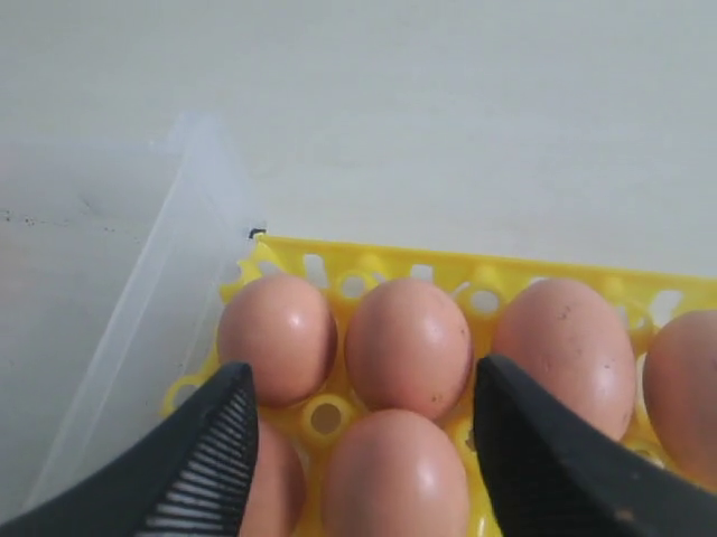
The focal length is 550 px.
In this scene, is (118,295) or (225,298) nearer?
(225,298)

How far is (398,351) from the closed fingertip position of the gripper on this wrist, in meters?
0.043

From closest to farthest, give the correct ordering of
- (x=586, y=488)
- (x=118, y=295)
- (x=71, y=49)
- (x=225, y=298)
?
1. (x=586, y=488)
2. (x=225, y=298)
3. (x=118, y=295)
4. (x=71, y=49)

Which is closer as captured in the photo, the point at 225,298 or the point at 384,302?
the point at 384,302

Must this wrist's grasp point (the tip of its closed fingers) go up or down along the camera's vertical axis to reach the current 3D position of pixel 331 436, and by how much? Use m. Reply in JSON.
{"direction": "down", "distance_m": 0.025}

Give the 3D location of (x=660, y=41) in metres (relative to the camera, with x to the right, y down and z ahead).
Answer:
(0.178, -0.121, 0.328)

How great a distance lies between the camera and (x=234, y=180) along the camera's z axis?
295 millimetres

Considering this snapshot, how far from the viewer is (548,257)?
0.838 ft

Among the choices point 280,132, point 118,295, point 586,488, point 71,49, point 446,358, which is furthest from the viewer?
point 71,49

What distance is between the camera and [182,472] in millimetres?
76

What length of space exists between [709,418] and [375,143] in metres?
0.203

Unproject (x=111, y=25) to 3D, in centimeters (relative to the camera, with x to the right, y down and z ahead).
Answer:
(-16.6, -15.1, 37.8)

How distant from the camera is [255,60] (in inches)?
13.62

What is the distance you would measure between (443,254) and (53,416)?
6.92 inches

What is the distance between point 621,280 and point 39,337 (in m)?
0.248

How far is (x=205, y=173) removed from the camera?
236mm

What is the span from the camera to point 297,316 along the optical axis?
0.174 meters

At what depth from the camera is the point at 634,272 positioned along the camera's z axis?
0.679 feet

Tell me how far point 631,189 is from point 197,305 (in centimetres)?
21.2

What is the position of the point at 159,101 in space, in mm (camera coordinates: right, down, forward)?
(-118, -87, 333)

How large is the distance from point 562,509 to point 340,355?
120 mm

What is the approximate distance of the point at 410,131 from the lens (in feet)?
1.000

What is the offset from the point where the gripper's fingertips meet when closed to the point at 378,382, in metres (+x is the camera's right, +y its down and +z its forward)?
(0.005, 0.007, 0.046)

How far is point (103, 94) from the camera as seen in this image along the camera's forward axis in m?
0.340

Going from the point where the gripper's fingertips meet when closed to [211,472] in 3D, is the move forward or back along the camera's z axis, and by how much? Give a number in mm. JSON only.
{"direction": "back", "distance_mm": 34}

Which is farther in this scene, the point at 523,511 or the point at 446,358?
the point at 446,358

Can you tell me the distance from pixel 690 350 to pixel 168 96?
0.976 feet
